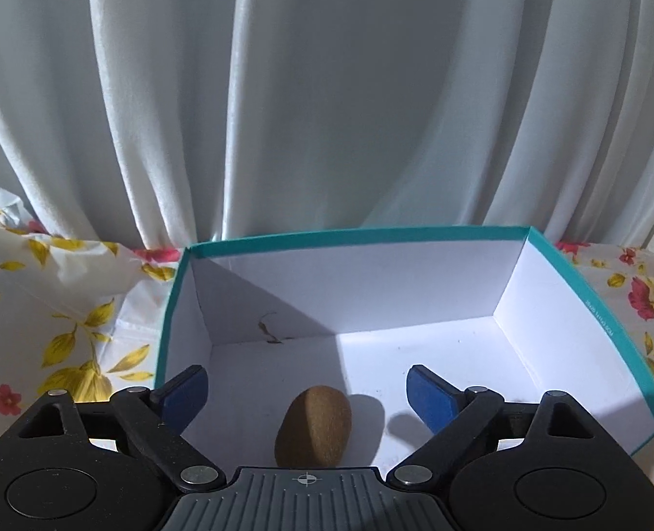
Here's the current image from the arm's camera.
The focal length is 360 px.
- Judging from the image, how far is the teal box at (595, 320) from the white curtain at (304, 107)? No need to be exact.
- About 31 cm.
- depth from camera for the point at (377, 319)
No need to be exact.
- Roughly 31 cm.
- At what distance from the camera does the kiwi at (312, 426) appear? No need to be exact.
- It's roughly 21 cm from the lens.
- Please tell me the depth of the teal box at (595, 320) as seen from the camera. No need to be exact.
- Approximately 21 cm.
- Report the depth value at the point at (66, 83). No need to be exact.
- Looks like 27 cm.
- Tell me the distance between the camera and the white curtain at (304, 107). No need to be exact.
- 32 cm from the camera.
